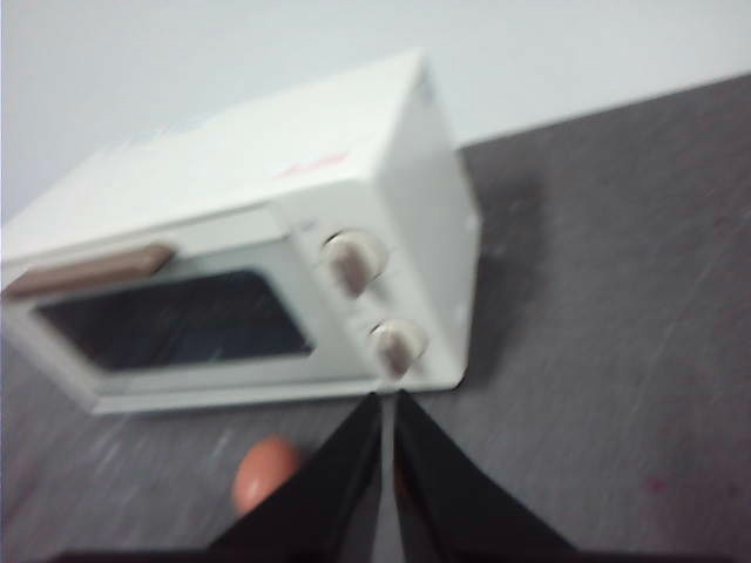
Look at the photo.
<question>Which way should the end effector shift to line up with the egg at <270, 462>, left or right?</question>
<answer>Left.</answer>
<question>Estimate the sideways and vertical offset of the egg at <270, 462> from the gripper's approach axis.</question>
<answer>3.1 in to the left, 7.0 in down.</answer>
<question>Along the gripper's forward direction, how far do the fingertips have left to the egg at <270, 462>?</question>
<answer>7.5 in.</answer>
